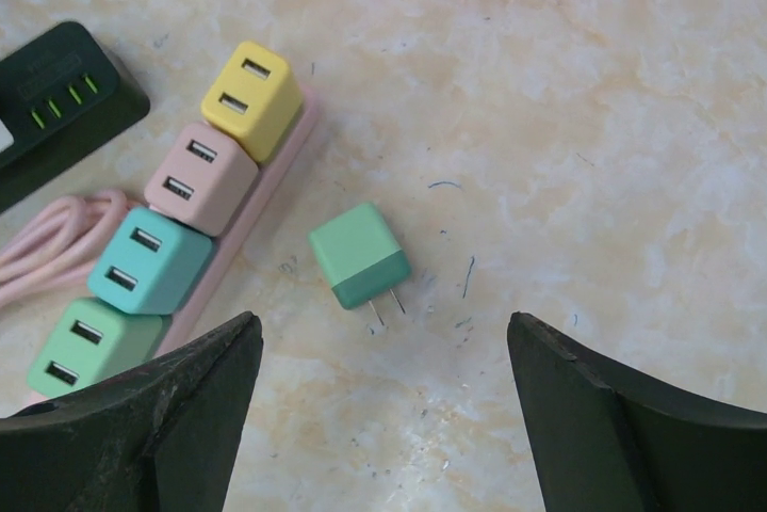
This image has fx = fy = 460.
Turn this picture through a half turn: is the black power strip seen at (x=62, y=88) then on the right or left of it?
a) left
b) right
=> b
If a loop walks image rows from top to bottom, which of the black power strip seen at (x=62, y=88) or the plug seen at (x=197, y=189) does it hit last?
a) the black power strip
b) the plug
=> b
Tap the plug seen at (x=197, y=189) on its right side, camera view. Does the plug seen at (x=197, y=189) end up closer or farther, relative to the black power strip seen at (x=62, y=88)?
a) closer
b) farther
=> a
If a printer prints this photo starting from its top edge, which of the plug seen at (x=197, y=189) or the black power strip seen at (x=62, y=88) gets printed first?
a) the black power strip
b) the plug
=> a
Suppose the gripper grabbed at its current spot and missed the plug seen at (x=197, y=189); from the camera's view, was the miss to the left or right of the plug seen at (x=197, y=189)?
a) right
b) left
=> a
